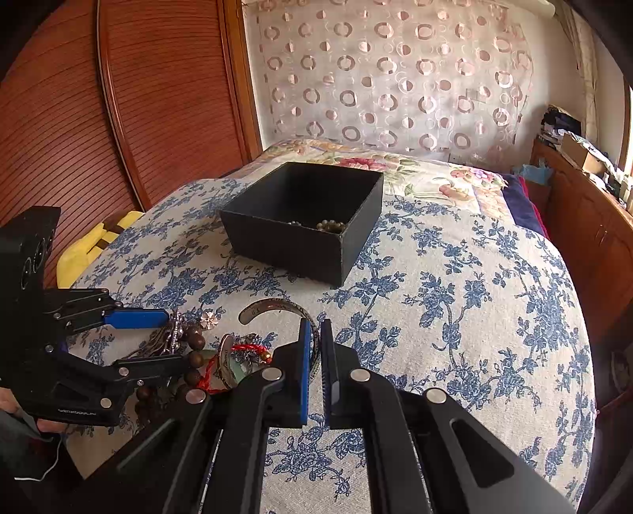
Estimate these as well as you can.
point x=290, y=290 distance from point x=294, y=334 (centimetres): 5
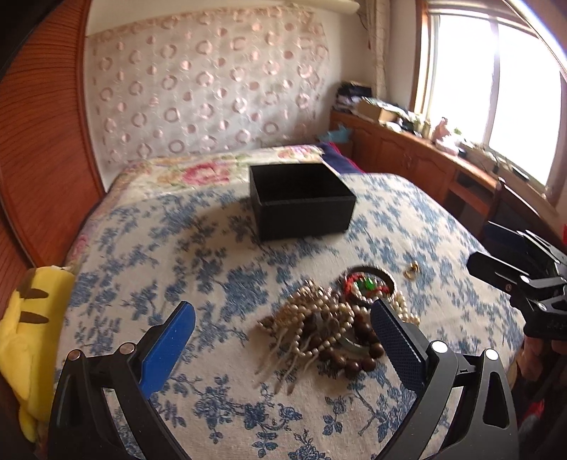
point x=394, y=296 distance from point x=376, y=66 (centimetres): 229
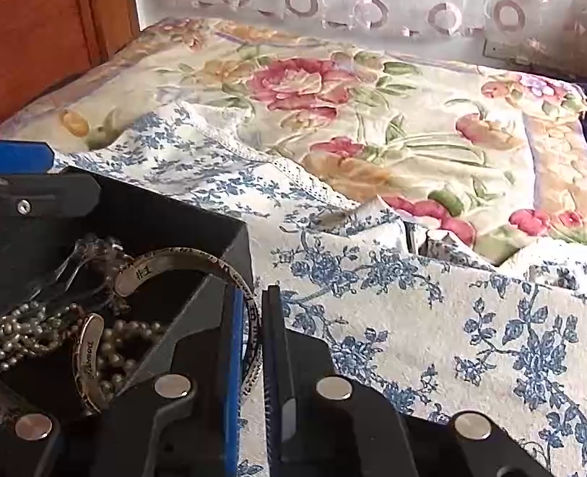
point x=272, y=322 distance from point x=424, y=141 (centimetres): 85
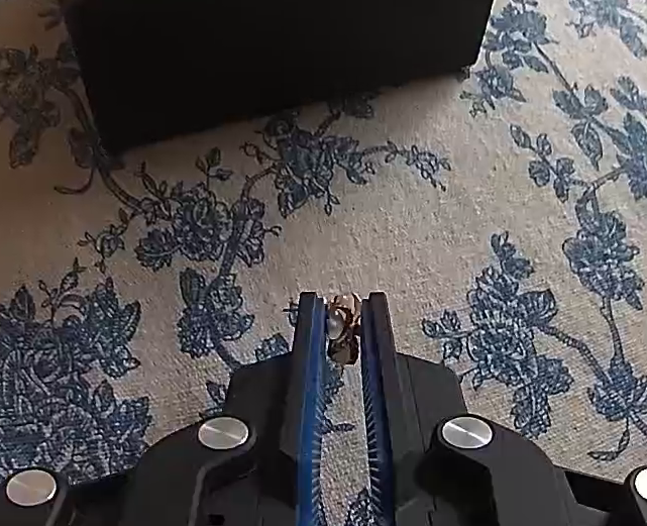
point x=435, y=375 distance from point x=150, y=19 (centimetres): 11
